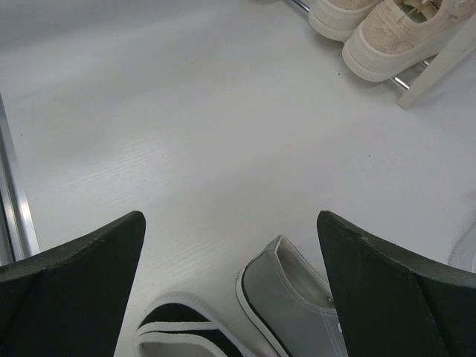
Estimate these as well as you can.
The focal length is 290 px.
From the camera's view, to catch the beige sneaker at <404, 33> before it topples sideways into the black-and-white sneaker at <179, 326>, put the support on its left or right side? left
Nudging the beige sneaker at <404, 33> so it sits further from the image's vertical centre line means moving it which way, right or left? right
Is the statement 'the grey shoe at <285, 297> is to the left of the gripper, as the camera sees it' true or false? false
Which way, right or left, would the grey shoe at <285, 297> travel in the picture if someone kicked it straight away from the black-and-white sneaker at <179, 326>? right
